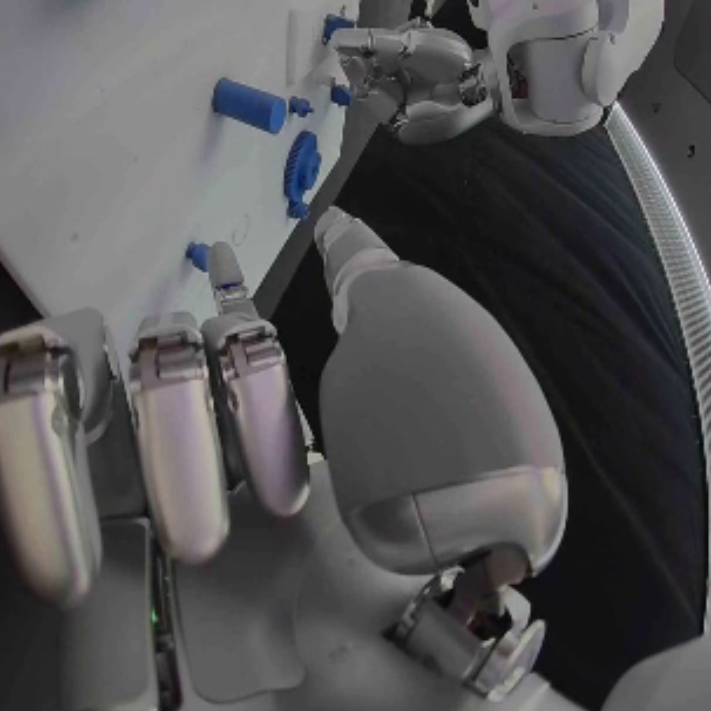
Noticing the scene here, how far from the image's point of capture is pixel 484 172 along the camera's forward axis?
1.203 m

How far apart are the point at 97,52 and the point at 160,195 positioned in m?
0.062

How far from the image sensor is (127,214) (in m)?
0.106

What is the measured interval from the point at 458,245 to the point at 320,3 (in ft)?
2.933

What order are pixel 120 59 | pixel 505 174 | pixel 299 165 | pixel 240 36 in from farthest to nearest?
1. pixel 505 174
2. pixel 299 165
3. pixel 240 36
4. pixel 120 59

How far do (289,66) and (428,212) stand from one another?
0.898 metres

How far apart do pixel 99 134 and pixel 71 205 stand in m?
0.024

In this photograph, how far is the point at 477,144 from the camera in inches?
50.68

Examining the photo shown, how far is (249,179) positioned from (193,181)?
0.211 ft

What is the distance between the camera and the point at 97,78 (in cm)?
6.7

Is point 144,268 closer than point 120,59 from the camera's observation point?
No

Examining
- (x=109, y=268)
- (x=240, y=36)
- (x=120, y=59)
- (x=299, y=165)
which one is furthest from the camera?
(x=299, y=165)

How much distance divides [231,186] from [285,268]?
22.3cm

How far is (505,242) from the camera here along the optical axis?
3.451 feet

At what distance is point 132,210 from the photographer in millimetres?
108

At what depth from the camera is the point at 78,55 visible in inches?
2.24

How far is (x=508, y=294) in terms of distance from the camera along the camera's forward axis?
961 millimetres

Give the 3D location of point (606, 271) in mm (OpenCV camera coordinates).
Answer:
(1125, -244, 1141)

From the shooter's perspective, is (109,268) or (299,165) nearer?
(109,268)

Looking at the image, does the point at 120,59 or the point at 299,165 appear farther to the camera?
the point at 299,165

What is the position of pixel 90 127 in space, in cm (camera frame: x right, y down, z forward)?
(-9.5, -6.1, 7.3)

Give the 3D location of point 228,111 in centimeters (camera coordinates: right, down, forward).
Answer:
(-6.2, -9.6, 12.7)

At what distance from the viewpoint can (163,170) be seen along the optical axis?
0.116 meters
